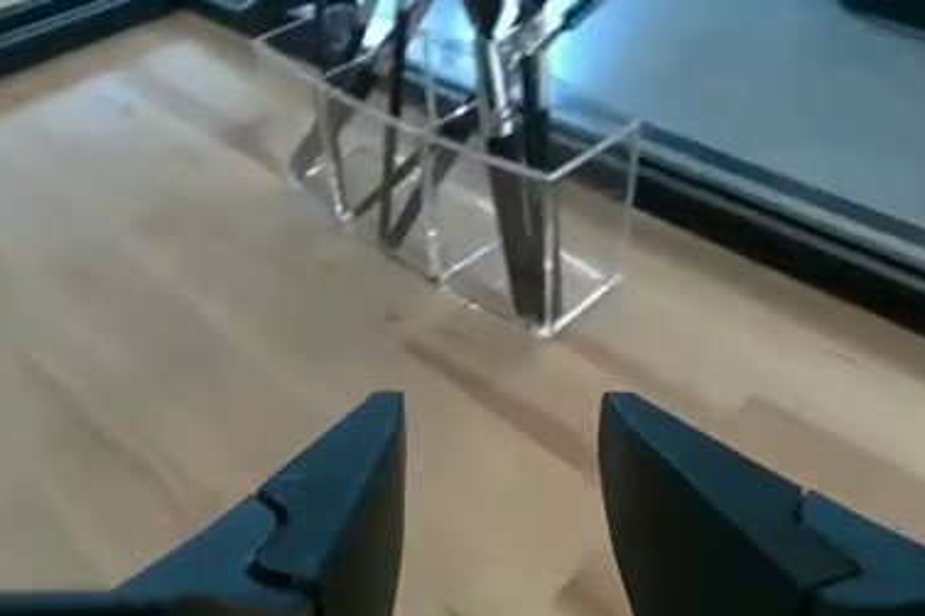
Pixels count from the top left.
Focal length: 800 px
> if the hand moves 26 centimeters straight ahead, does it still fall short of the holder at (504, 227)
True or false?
false
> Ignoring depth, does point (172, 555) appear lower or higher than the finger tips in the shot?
lower
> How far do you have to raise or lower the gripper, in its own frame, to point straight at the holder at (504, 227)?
down by 3.4 centimeters
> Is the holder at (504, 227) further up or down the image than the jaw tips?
up
